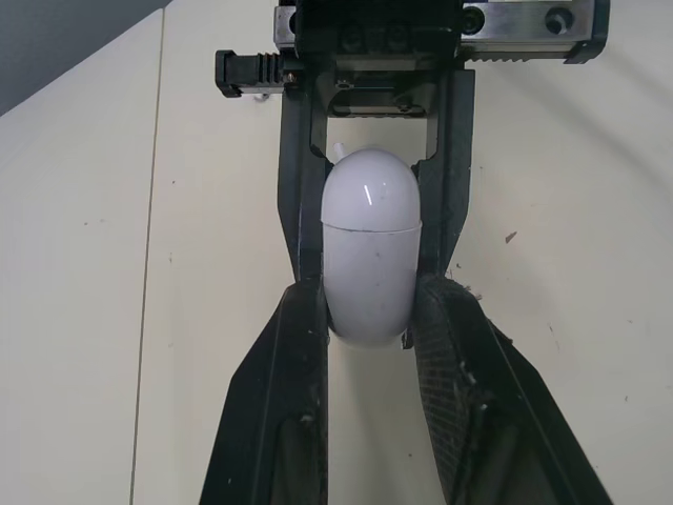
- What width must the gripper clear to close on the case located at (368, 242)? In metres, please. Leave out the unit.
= 0.019
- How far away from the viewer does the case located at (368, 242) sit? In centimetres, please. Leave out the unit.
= 7.9
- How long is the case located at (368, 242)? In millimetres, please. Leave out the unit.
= 42
